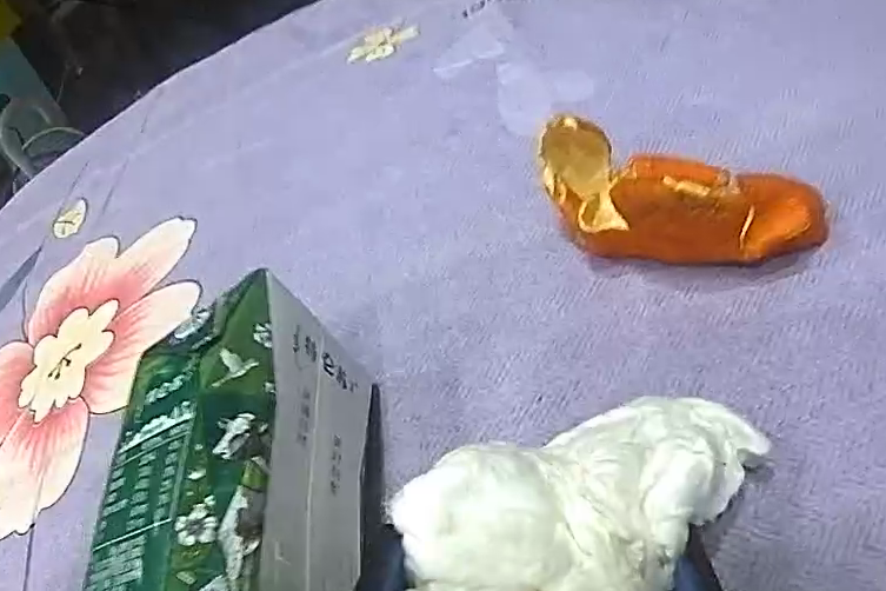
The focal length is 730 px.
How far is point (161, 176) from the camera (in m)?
0.328
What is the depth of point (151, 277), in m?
0.265
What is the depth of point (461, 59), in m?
0.288
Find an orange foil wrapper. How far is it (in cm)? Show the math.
Pixel: (663, 207)
Edge pixels: (662, 261), (691, 159)
Apparent size = sqrt((691 - 662)**2 + (261 - 159)**2) = 106 px
True size ~ 2.5 cm
Depth = focal length * true size / apparent size = 730 * 2.5 / 106 = 17.2 cm
